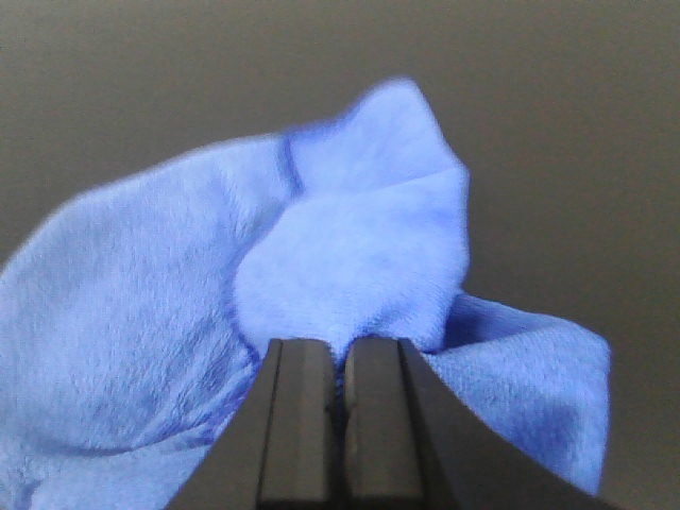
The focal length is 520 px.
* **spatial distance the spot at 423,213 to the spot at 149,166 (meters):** 0.143
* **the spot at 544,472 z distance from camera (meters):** 0.068
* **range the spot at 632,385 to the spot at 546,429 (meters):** 0.061
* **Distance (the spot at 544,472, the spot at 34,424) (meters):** 0.175
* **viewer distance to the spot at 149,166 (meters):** 0.254
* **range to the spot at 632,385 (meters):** 0.188
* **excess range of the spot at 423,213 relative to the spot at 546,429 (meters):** 0.034
